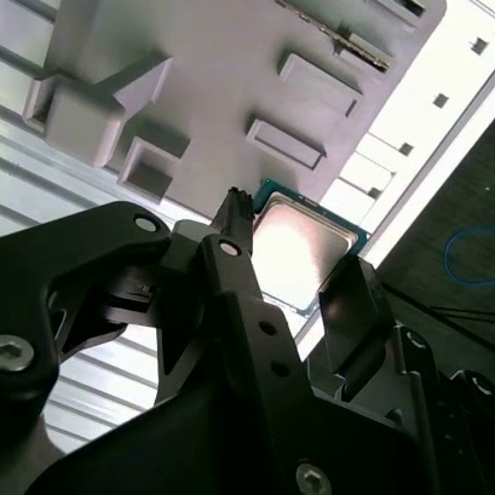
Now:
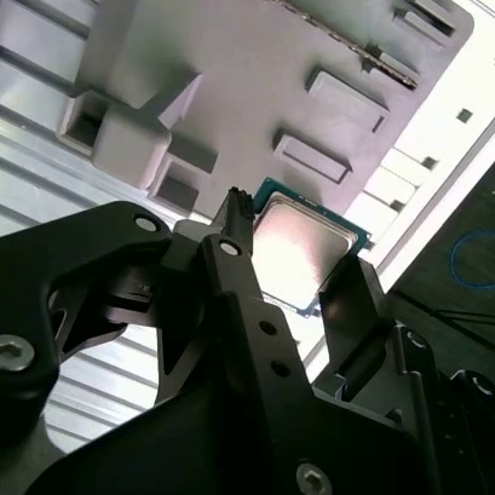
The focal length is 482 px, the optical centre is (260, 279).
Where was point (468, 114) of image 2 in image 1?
[444, 99]
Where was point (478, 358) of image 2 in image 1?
[472, 356]
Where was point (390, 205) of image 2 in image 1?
[367, 192]
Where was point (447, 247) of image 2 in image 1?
[440, 244]
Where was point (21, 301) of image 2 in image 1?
on the gripper
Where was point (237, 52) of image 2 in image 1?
[207, 35]
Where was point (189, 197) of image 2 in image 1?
[162, 184]
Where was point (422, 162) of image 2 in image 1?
[399, 149]
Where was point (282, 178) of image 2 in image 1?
[256, 164]
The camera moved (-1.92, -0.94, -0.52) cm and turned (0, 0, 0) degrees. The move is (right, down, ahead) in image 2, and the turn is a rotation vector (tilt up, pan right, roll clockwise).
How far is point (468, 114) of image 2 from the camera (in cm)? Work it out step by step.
Match in image 1: (444, 99)
Lens distortion: small
Without the rotation = (444, 99) rotated by (0, 0, 0) degrees = (444, 99)
Parallax in x = 444 - 468 = -24 px
Pixels from centre = 444 - 260 = 184 px
Depth = (focal length * move right - pixels from centre * move ahead) / parallax = (482 * (-1.92) - 184 * (-0.52)) / (-24) = (-925.44 - (-95.68)) / (-24) = -829.76 / (-24) = 34.6 cm
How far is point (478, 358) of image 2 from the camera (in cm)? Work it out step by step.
Match in image 1: (472, 356)
Lens distortion: small
Without the rotation = (472, 356) rotated by (0, 0, 0) degrees = (472, 356)
Parallax in x = 472 - 478 = -6 px, too small to triangulate
Depth by eye ~ 152.6 cm
